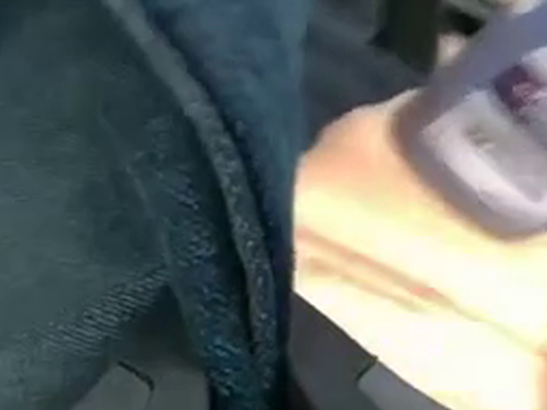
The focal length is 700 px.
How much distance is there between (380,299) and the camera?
13.01 inches

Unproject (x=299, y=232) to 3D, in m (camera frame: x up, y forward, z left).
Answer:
(-0.013, 0.328, -0.010)

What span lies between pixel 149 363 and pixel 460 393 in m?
0.280

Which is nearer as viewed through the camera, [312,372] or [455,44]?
[312,372]

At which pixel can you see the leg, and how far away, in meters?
(239, 312), 0.086 meters

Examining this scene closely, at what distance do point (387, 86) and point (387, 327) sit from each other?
0.108 metres

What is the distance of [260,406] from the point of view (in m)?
0.081

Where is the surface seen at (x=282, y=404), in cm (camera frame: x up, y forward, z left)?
(-2.3, 8.0, -0.1)

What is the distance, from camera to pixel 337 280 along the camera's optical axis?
1.071 feet

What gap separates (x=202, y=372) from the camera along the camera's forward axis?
0.237ft

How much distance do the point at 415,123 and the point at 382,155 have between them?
0.023 meters

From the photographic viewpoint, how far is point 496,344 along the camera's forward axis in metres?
0.341

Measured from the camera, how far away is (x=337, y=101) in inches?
12.07

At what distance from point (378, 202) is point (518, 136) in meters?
0.071

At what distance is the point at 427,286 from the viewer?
0.341 metres

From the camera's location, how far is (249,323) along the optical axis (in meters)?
0.085
